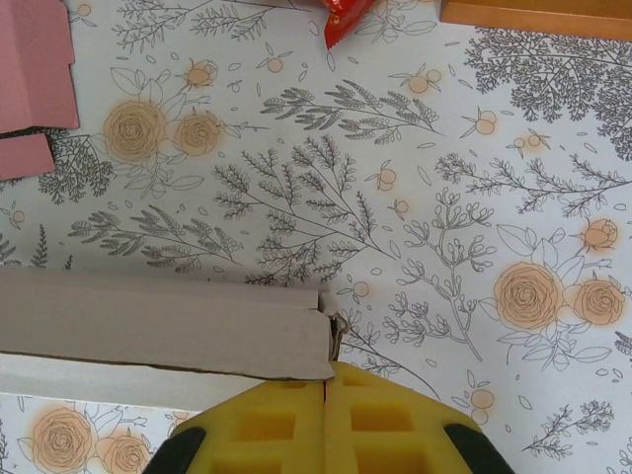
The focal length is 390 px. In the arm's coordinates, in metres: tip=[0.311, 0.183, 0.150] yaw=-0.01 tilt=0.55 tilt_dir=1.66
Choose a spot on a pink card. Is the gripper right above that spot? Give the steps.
Pink card: at (25, 155)
Going straight down, the gripper lands at: (334, 321)
Error right in the image ≈ -0.191 m
Error up in the image ≈ 0.104 m
Image right, in the arm's axes = (cos(yaw), sin(yaw)) = (cos(-0.01), sin(-0.01)) = (1.000, -0.010)
Image up, in the arm's axes = (-sin(yaw), cos(yaw)) = (0.010, 1.000)
Move = error right × image right + error up × image up = -0.191 × (1.000, -0.010) + 0.104 × (0.010, 1.000) = (-0.190, 0.106) m
Goal = tip + move = (0.311, 0.183) + (-0.190, 0.106) = (0.121, 0.289) m
Distance to move = √((-0.190)² + 0.106²) = 0.218 m
Lined up (within 0.02 m)? 0.218 ≥ 0.02, so no
